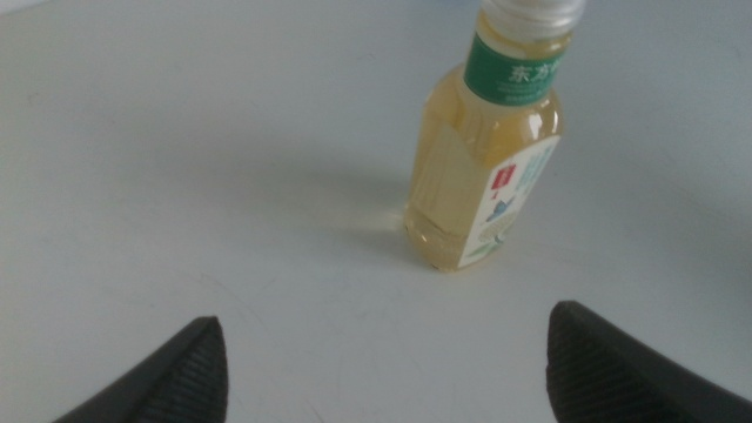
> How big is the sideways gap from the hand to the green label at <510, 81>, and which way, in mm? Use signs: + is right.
52
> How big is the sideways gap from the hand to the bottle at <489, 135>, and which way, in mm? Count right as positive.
48
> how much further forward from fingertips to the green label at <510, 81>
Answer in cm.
12.6
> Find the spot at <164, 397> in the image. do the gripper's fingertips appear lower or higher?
higher
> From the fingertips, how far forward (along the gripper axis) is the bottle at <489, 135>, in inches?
5.5
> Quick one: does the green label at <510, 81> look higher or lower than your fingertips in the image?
higher
